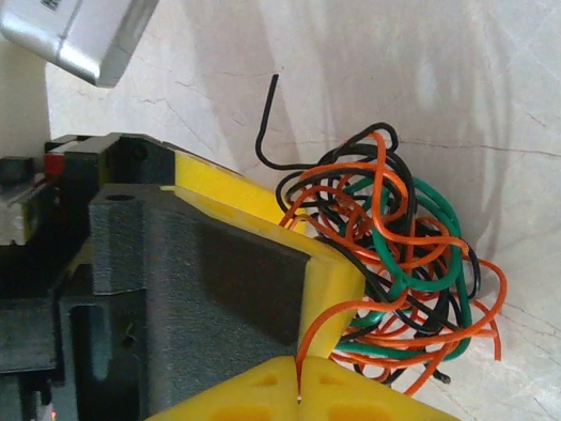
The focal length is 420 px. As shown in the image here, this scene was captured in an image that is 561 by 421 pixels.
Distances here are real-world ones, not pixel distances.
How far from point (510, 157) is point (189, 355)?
110 mm

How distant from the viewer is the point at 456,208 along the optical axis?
141mm

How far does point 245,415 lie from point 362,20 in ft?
0.478

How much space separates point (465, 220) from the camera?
0.139 metres

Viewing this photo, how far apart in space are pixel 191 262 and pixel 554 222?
0.345ft

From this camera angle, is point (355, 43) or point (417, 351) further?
point (355, 43)

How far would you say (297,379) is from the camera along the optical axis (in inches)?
3.07

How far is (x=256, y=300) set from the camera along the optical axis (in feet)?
0.293

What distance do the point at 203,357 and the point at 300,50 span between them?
0.141m

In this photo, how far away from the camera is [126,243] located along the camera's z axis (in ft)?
0.281

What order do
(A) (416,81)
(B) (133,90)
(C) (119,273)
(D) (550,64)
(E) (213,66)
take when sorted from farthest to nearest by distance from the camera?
(B) (133,90) > (E) (213,66) > (A) (416,81) > (D) (550,64) > (C) (119,273)

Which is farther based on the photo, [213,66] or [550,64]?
[213,66]

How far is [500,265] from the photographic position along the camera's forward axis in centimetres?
13.2

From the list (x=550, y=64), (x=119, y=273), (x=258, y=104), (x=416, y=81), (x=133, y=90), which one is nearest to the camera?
(x=119, y=273)

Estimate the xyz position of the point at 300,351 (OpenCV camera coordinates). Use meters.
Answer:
(0.004, 0.030, 0.088)

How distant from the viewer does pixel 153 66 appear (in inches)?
10.68

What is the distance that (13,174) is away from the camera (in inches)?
4.03

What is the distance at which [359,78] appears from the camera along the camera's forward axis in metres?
0.164

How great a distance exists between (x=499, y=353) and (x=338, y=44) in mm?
129

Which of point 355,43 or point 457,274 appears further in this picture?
point 355,43

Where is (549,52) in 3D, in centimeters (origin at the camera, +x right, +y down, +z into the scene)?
(7.7, -4.5, 11.9)

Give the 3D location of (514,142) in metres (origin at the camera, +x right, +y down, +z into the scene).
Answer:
(0.072, -0.021, 0.127)

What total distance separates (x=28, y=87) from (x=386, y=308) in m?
0.107
